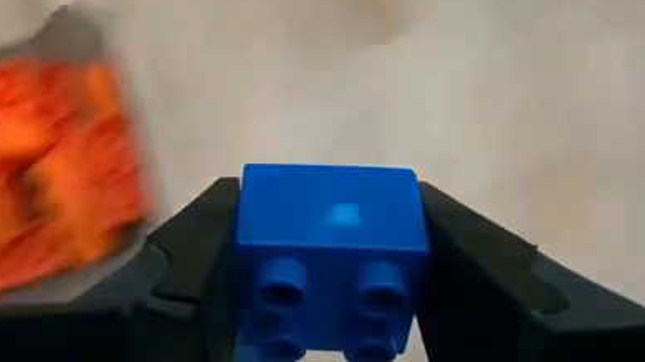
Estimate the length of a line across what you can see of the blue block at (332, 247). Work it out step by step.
Actual size ≈ 3.1 cm
Edges: (330, 351), (335, 166)
Size in the image = √((335 - 330)² + (351 - 166)²) = 185 px
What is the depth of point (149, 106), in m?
0.363
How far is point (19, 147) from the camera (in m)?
0.296
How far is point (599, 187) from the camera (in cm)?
36.7
